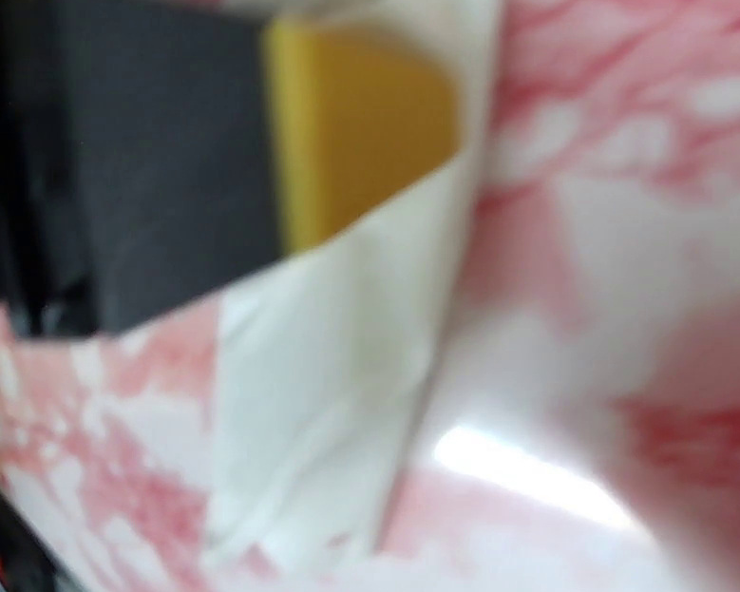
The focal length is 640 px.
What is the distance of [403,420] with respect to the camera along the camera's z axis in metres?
0.139

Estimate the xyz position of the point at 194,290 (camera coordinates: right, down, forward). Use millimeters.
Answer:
(-26, -1, 93)

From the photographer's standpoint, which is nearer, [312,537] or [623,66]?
[623,66]

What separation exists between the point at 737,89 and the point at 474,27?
0.053 meters

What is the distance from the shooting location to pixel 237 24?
0.261 feet

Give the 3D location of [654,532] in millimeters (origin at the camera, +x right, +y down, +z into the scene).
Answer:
(59, 46, 111)

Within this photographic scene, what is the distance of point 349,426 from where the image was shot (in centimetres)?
13.0

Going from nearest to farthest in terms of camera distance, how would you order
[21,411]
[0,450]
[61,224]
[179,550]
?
[61,224] → [179,550] → [21,411] → [0,450]

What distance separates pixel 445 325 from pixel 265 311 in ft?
0.130

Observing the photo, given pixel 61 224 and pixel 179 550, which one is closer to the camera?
pixel 61 224

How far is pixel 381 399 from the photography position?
0.129m

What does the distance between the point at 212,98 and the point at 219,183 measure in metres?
0.012

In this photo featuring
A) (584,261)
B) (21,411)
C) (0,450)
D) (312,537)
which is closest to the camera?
(584,261)

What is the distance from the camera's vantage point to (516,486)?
0.130 metres

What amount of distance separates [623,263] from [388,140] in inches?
2.03

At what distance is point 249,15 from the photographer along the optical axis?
79mm

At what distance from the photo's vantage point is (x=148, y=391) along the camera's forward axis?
0.215 metres

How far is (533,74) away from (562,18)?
1.4cm

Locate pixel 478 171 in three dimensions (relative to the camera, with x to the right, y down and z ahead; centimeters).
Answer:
(2.2, -2.5, 12.7)

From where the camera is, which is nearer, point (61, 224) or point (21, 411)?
point (61, 224)

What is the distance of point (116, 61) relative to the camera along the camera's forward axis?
0.080 metres

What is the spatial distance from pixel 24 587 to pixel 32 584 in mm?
18

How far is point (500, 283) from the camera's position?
0.427 ft
